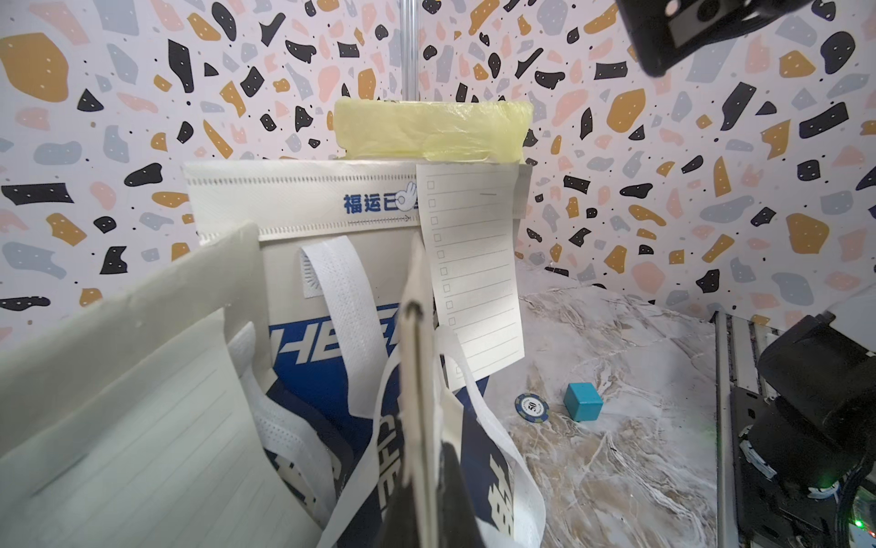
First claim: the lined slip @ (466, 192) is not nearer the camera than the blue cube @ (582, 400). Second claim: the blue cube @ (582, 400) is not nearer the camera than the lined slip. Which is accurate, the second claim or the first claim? The second claim.
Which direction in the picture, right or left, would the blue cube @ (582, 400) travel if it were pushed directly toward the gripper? Left.
